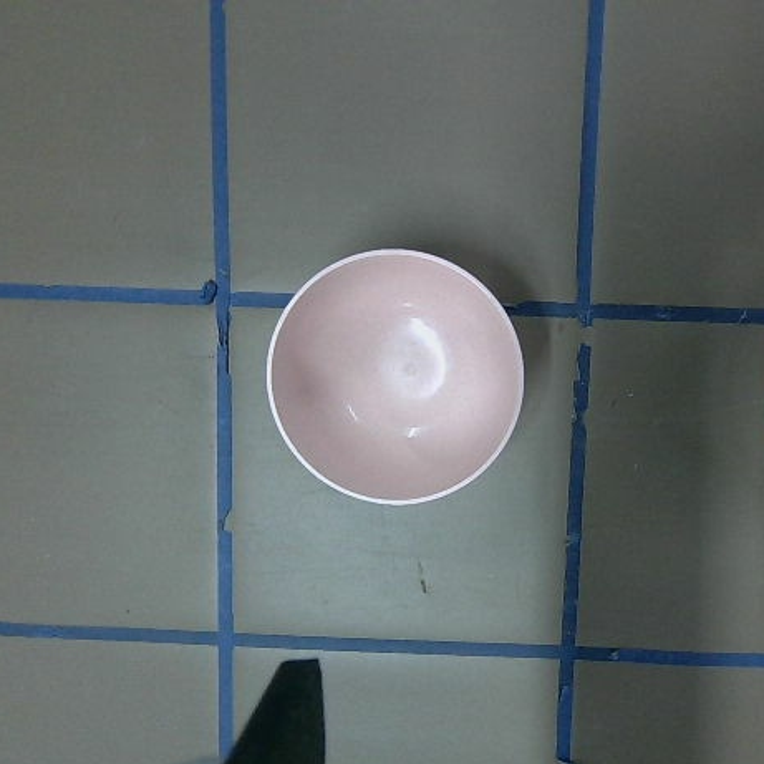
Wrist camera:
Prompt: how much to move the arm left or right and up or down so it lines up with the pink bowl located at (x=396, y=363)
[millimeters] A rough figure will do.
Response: left by 77; up by 42

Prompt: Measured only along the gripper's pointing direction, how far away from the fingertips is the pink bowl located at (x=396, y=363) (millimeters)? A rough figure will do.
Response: 351

